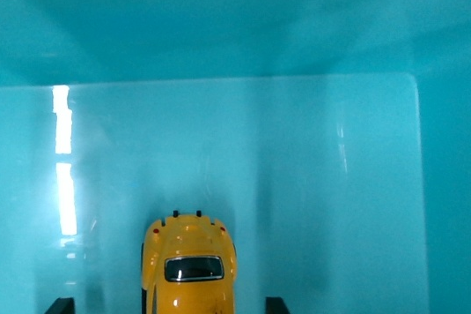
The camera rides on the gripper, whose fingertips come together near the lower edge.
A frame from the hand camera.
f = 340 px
Query: What is the vertical displacement of the yellow beetle car from the gripper axis in the end effector's frame? Roughly is fine. Tell me briefly.
Result: Should be 3 cm up.
Query: How far away does the yellow beetle car sit from the point where this was shot? Roughly is fine. Tell me briefly.
Result: Roughly 14 cm from the viewpoint.
